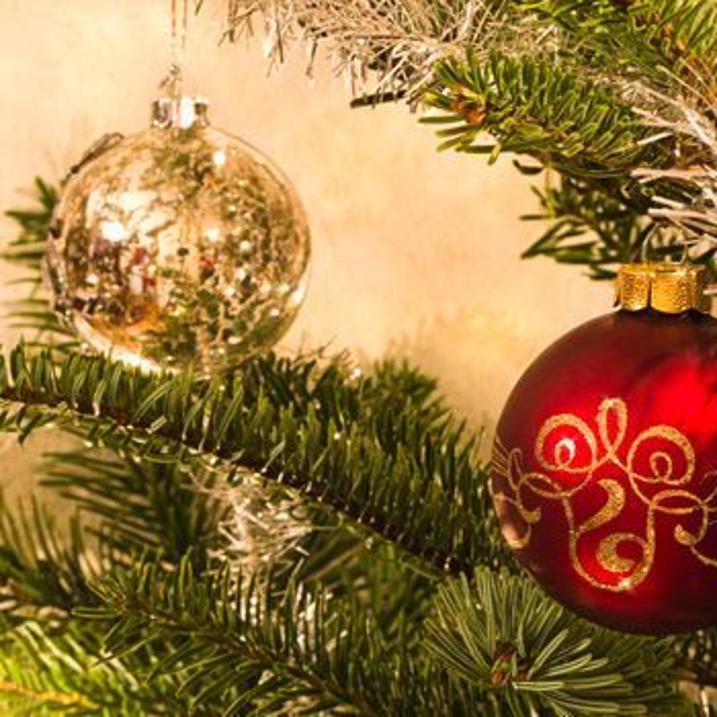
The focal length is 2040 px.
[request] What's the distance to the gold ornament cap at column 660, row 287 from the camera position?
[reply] 422 millimeters
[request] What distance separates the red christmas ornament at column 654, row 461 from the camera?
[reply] 406 millimeters
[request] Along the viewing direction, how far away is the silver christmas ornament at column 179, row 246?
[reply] 543 millimeters
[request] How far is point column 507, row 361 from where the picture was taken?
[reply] 742 millimeters
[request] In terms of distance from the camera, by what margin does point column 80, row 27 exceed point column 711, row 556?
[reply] 250 millimeters
